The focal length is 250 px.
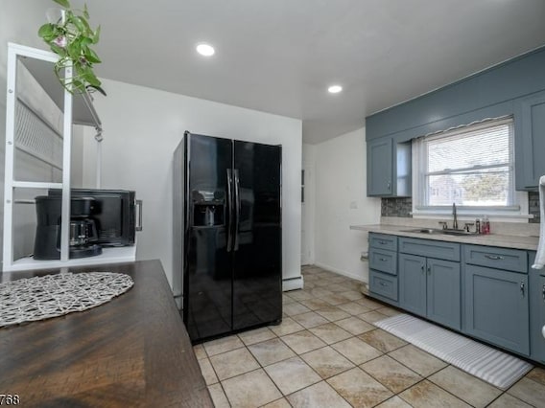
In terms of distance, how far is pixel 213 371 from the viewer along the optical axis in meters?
1.87

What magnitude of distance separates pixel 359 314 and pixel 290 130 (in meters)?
2.63

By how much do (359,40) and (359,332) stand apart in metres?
2.59

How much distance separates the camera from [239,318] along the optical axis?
2.39 metres

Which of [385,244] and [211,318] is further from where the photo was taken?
[385,244]

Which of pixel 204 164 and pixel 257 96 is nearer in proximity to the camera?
pixel 204 164

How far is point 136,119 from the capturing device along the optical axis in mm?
2775

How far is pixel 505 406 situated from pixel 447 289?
991 mm

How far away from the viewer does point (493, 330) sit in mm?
2072

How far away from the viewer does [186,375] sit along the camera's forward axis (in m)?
0.45

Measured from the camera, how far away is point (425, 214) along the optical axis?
3.21 m

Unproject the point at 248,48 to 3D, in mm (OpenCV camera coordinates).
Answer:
(-197, -1308, 2097)

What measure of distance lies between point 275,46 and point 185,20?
2.31ft

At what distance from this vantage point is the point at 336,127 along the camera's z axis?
4117 millimetres

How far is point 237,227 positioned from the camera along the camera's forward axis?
2.36 metres

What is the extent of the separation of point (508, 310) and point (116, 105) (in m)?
4.10

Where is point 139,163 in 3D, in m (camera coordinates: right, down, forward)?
(-1.47, -0.45, 2.78)

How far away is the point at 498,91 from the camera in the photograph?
7.63 feet

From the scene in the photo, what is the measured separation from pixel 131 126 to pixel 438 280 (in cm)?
358

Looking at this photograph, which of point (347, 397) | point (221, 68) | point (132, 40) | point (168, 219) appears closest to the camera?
point (347, 397)

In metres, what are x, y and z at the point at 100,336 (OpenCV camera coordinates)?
(-0.40, 0.31, 0.59)

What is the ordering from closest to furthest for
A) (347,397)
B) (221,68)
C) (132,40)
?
1. (347,397)
2. (132,40)
3. (221,68)

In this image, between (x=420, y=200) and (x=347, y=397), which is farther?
(x=420, y=200)
